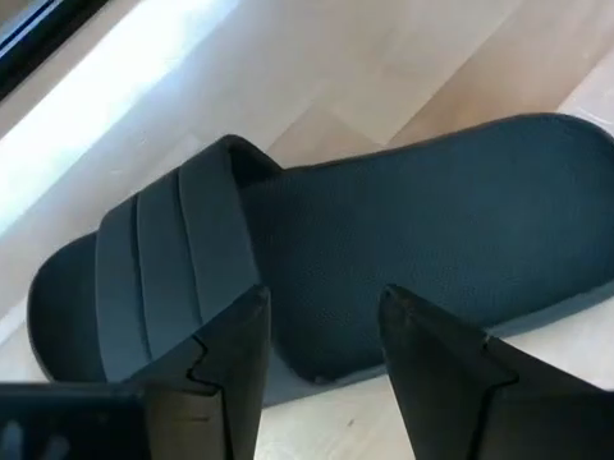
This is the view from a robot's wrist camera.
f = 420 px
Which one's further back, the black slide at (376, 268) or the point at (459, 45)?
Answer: The point at (459, 45) is further.
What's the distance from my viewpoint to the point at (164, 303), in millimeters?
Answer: Looks like 129 mm.
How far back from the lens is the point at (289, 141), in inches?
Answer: Approximately 8.4 in.
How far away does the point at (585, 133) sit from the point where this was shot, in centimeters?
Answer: 14.9 cm from the camera.
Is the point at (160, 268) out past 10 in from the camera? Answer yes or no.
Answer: No.
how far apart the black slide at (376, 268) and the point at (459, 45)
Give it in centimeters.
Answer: The distance is about 13.8 cm.
